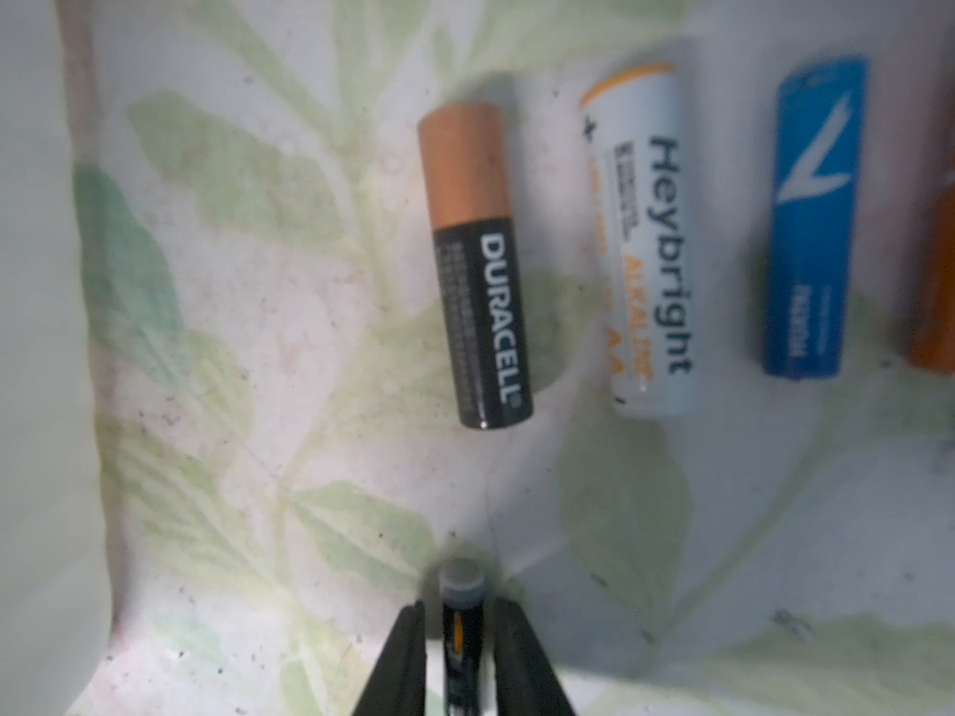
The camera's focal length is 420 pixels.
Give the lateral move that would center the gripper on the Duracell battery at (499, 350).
right 0.8 centimeters
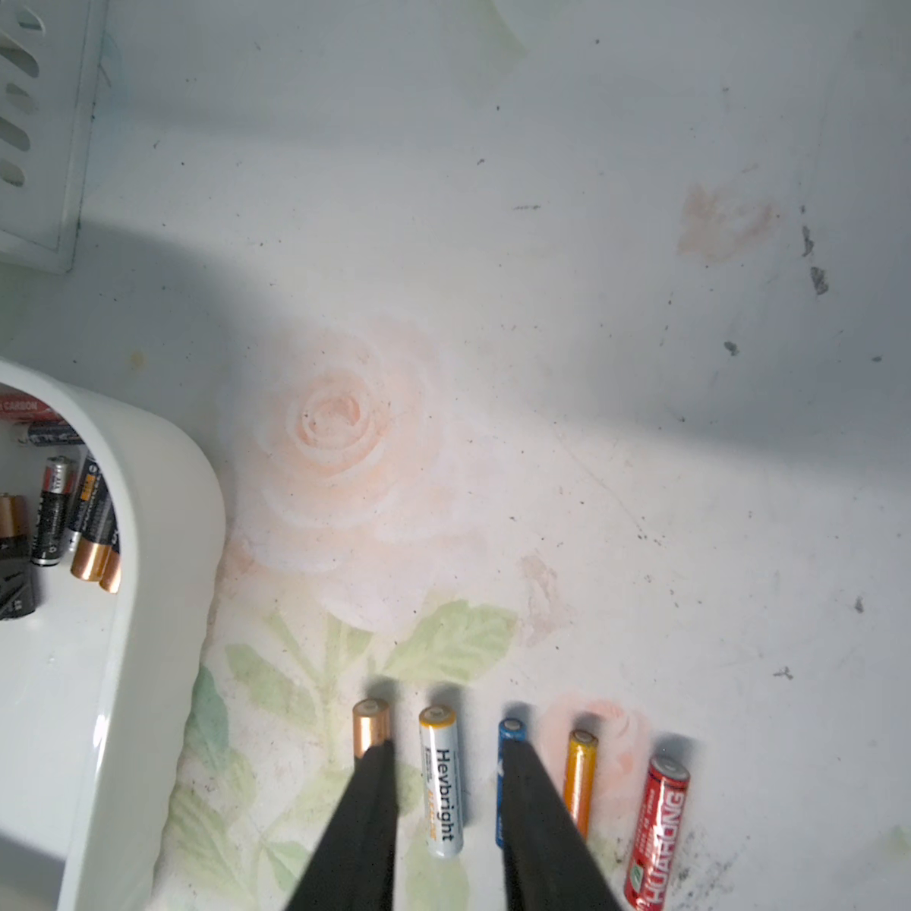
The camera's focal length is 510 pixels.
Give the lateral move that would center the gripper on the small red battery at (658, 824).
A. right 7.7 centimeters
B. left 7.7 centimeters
A
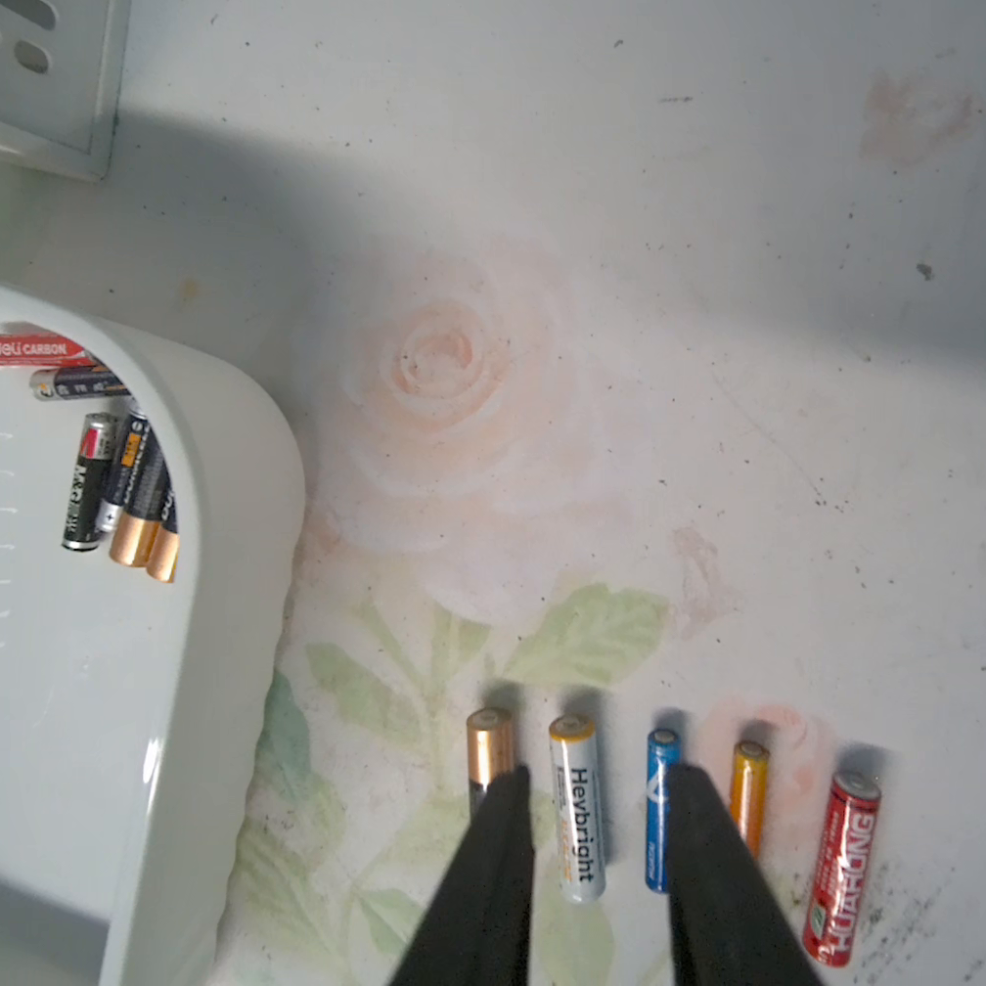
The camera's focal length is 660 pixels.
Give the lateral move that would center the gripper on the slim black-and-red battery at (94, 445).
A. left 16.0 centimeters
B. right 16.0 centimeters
A
